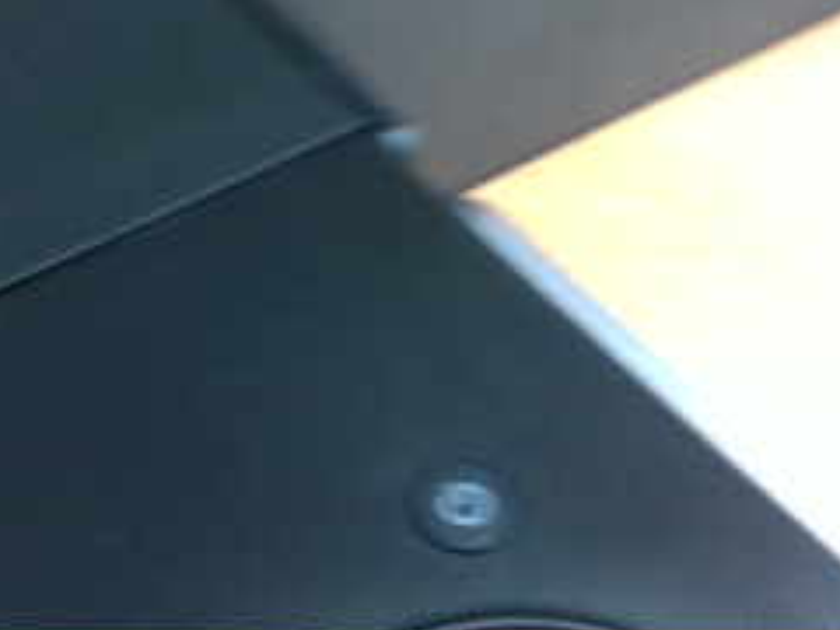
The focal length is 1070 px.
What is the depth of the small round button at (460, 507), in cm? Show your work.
Actual size ~ 1.2 cm
Edge pixels: (411, 507), (516, 507)
Size in the image = 516 - 411 = 105 px
Distance from the camera = focal length * actual size / size in the image = 1070 * 1.2 / 105 = 12.2 cm
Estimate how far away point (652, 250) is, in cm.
56.6
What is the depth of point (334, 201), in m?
0.163
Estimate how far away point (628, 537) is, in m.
0.122
